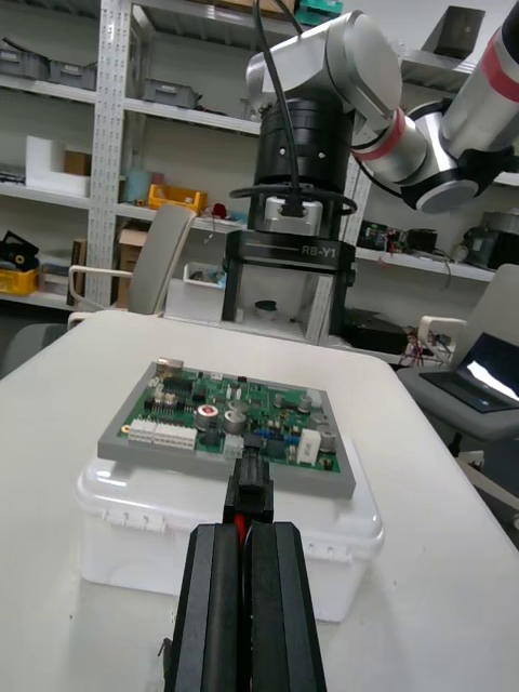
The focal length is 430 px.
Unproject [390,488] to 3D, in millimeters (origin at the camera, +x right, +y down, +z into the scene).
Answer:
(183, 196, 575)

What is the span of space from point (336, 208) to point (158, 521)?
0.292 metres

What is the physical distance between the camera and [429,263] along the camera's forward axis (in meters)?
2.633

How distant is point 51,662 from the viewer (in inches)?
11.78

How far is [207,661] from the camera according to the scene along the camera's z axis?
0.240ft

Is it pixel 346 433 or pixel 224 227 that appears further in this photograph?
pixel 224 227

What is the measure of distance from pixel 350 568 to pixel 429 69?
2863 mm

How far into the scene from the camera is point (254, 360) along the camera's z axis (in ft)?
3.052

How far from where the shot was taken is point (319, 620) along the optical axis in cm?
36.8

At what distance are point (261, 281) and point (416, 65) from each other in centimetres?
158.3

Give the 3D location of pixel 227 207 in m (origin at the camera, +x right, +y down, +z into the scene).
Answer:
(-0.201, -0.977, 3.011)

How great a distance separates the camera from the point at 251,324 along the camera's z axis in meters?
2.995

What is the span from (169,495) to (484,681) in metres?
0.302

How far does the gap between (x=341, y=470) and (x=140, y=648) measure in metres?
0.204

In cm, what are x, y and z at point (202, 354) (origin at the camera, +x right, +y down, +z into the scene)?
(-11.4, 2.1, 91.0)

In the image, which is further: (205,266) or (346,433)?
(205,266)

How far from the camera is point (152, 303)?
1252 mm

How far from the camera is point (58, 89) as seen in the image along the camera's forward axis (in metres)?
2.331

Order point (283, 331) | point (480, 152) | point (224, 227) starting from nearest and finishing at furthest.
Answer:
1. point (480, 152)
2. point (224, 227)
3. point (283, 331)

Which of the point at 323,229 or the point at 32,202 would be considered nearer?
the point at 323,229

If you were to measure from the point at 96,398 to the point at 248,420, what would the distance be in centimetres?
37.1

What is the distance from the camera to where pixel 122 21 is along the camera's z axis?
223.6 centimetres

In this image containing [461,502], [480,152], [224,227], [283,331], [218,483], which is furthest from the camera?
[283,331]
